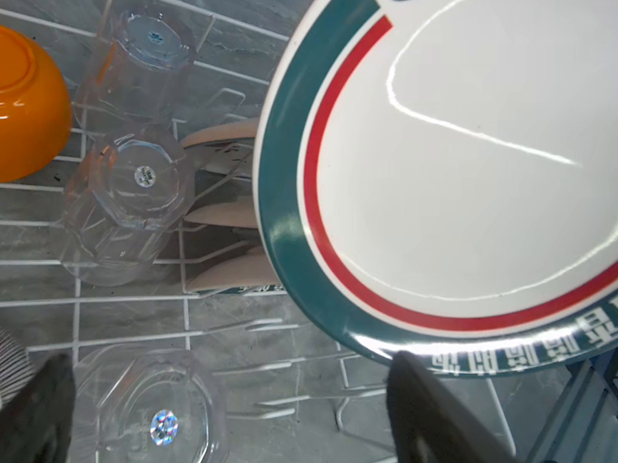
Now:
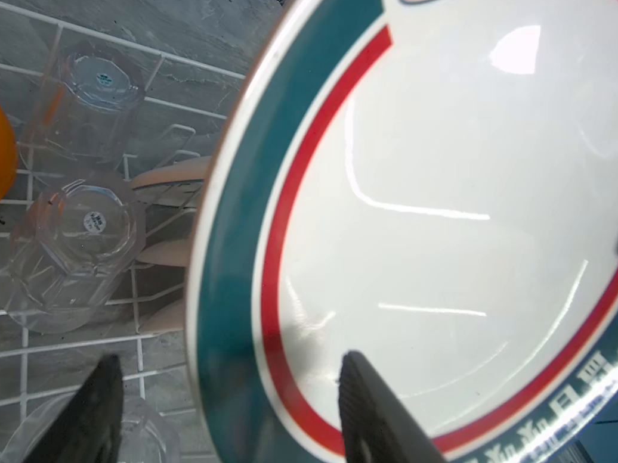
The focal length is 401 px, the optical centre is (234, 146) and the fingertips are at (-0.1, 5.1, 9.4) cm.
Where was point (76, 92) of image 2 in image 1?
[128, 49]
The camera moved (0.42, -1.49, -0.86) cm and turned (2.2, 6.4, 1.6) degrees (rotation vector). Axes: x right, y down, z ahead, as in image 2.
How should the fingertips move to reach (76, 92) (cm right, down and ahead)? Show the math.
Match in image 1: (128, 49)
Lens distortion: small, but non-square pixels can throw off triangulation
Depth ≈ 28.3 cm
Right of the camera ≈ -11.2 cm
Down from the camera ≈ -3.6 cm
From the fingertips = (right, down, depth) − fingertips = (-11.2, -3.6, 28.3) − (-0.1, 5.1, 9.4) = (-11.1, -8.7, 18.9) cm
Between the fingers? no
